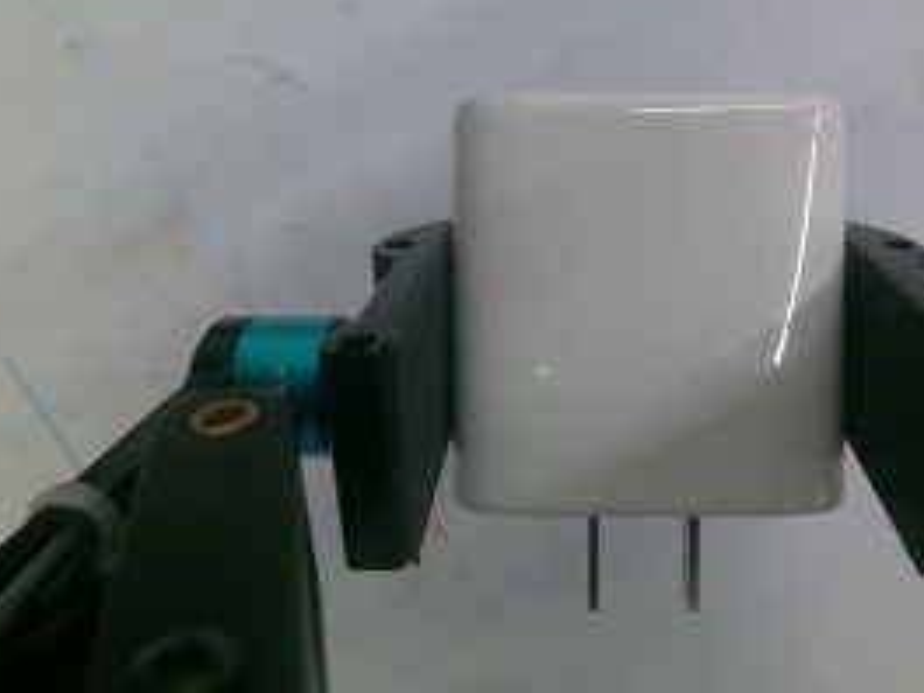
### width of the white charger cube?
Width-wise, the white charger cube comes in at 4.8 centimetres.

